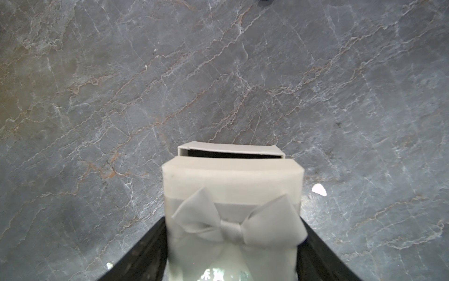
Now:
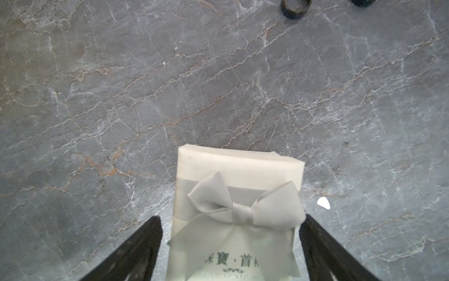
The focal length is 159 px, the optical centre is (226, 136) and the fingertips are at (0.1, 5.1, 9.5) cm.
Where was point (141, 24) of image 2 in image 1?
[122, 32]
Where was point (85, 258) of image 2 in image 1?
[99, 254]
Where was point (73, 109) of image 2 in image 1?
[73, 120]
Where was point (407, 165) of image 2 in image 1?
[413, 141]
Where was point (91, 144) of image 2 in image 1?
[92, 151]
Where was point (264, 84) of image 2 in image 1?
[243, 72]
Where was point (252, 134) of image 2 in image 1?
[236, 125]
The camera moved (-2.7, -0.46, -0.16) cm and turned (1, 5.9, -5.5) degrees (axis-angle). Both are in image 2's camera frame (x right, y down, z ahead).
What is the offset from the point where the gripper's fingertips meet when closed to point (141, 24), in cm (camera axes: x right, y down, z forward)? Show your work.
In image 1: (122, 32)
Lens distortion: small
Corrected for the turn = (122, 32) rotated by (-1, -5.9, 5.5) degrees = (110, 18)
Shift in x = 110 - 141 = -31 px
Pixels from centre = 110 - 226 = -116 px
Depth = (focal length * move right - pixels from centre * move ahead) / shift = (159 * (-2.7) - (-116) * (-0.16)) / (-31) = (-429.3 - 18.56) / (-31) = -447.86 / (-31) = 14.4 cm
Right of the camera ≈ -7.7 cm
Down from the camera ≈ -9.4 cm
From the fingertips = (right, down, depth) - fingertips = (-7.7, -9.4, 14.4) - (0.1, 5.1, 9.5) = (-7.8, -14.5, 4.9) cm
Would closing now pinch that exact spot? no
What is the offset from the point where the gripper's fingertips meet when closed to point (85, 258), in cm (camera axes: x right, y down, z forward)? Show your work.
In image 1: (99, 254)
Lens distortion: small
Corrected for the turn = (99, 254) rotated by (-1, -5.9, 5.5) degrees = (55, 256)
Shift in x = 55 - 85 = -30 px
Pixels from centre = 55 - 226 = -171 px
Depth = (focal length * move right - pixels from centre * move ahead) / shift = (159 * (-2.7) - (-171) * (-0.16)) / (-30) = (-429.3 - 27.36) / (-30) = -456.66 / (-30) = 15.2 cm
Right of the camera ≈ -13.5 cm
Down from the camera ≈ 10.9 cm
From the fingertips = (right, down, depth) - fingertips = (-13.5, 10.9, 15.2) - (0.1, 5.1, 9.5) = (-13.6, 5.8, 5.7) cm
Would closing now pinch that exact spot? no
